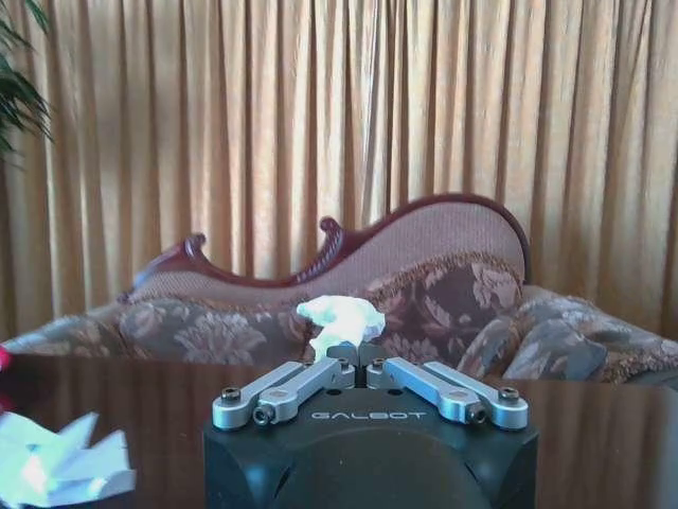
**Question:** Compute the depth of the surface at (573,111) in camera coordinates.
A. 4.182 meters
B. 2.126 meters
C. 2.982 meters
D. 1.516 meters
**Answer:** B. 2.126 meters

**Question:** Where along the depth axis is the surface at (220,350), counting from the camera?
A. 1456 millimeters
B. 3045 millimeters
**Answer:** A. 1456 millimeters

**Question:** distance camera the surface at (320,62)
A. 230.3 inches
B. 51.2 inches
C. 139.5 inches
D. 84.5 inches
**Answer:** D. 84.5 inches

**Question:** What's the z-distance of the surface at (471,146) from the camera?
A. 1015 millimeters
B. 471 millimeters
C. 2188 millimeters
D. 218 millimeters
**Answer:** C. 2188 millimeters

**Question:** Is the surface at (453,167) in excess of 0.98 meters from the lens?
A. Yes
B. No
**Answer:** A. Yes

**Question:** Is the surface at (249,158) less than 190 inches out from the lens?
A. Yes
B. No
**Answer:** A. Yes

